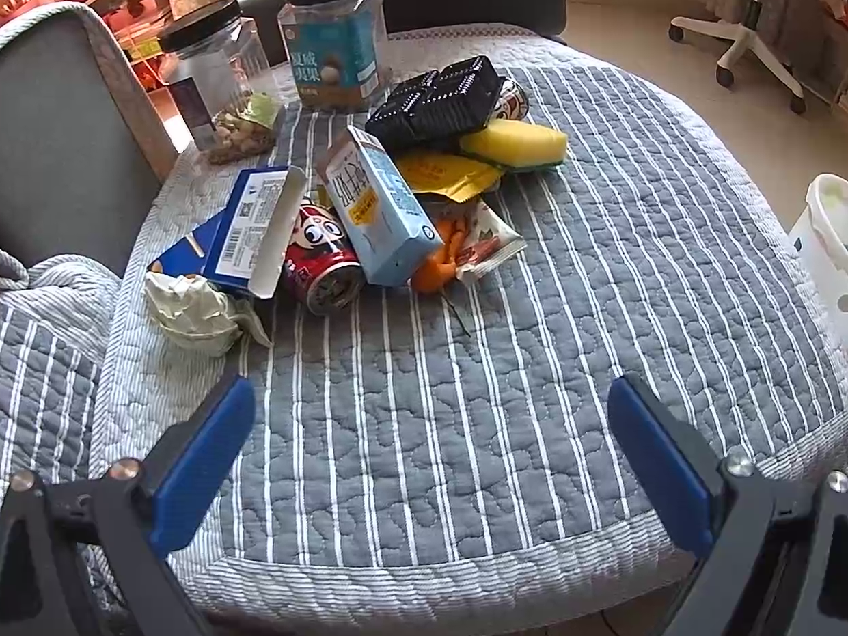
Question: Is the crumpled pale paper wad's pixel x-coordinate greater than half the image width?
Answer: no

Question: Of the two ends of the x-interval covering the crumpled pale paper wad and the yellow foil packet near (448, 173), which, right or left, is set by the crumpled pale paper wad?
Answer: left

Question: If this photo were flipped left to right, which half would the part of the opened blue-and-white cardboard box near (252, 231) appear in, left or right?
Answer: right

